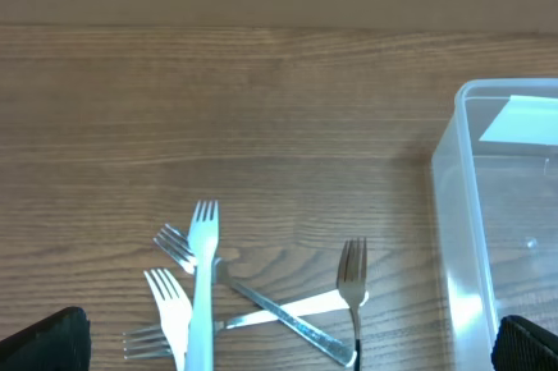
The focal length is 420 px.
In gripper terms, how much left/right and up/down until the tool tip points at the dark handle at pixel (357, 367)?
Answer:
The move is 0.049 meters right and 0.200 meters down.
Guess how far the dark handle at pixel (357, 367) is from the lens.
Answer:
0.322 meters or so.
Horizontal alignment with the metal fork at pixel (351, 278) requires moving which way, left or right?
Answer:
The answer is right.
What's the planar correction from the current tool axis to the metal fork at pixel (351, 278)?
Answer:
To center the metal fork at pixel (351, 278) on the tool axis, the gripper moves 0.048 meters right and 0.156 meters down.
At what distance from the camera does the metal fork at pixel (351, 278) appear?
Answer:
That's 0.352 meters.
